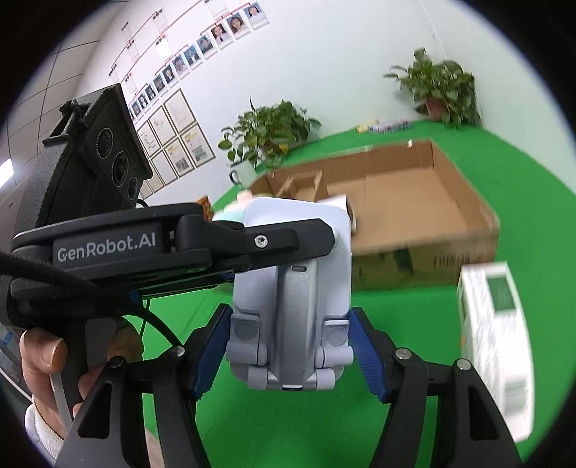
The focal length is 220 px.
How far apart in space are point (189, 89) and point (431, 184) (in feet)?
5.285

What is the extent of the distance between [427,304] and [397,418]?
0.683 feet

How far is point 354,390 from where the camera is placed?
0.172m

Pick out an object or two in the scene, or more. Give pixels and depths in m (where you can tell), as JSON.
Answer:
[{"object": "cardboard box", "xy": [413, 212], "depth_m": 0.328}, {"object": "white carton", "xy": [496, 345]}, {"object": "phone stand", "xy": [291, 306], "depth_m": 0.109}]

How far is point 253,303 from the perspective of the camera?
0.384 ft

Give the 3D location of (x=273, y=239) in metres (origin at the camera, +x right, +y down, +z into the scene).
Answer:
(-0.007, -0.003, 0.090)

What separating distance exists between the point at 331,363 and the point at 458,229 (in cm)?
28.3

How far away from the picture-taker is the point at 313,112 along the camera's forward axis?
1108mm

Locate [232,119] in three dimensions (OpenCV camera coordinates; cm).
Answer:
(-38.4, -86.3, 125.7)

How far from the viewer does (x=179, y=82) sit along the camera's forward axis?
1107 millimetres

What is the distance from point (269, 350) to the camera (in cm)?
11.1

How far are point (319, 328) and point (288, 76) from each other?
4.443ft

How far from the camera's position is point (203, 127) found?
4.409 ft

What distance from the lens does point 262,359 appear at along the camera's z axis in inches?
4.27

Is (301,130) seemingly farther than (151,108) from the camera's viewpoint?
No

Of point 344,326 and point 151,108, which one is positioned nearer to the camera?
point 344,326

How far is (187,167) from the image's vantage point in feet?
5.328

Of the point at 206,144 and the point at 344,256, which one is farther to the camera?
the point at 206,144
